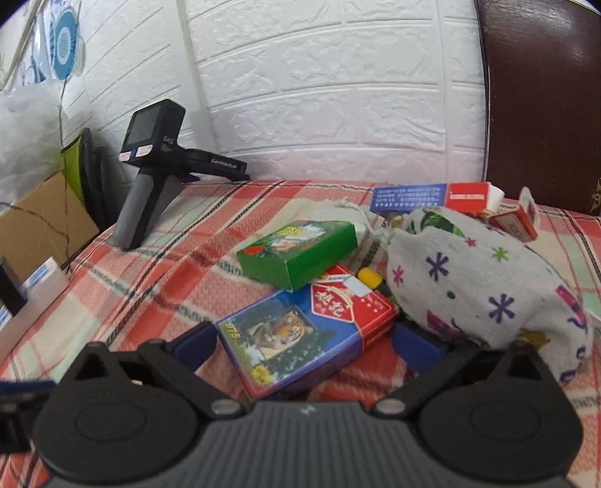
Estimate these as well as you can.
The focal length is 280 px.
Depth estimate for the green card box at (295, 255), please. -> 15.9 centimetres
